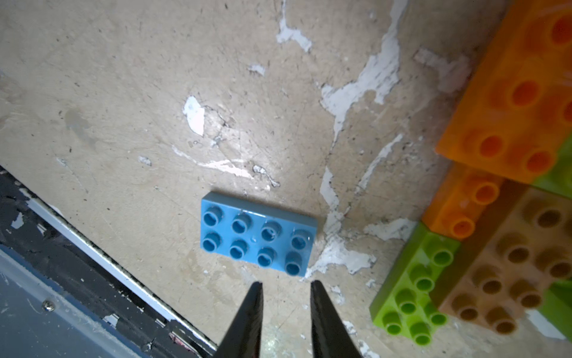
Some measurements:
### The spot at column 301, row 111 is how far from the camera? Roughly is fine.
approximately 10 cm

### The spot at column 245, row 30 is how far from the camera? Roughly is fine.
approximately 9 cm

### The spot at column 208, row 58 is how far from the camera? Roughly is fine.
approximately 9 cm

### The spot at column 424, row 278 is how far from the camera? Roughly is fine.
approximately 10 cm

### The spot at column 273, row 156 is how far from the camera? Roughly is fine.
approximately 10 cm

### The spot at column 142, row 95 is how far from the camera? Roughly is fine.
approximately 11 cm

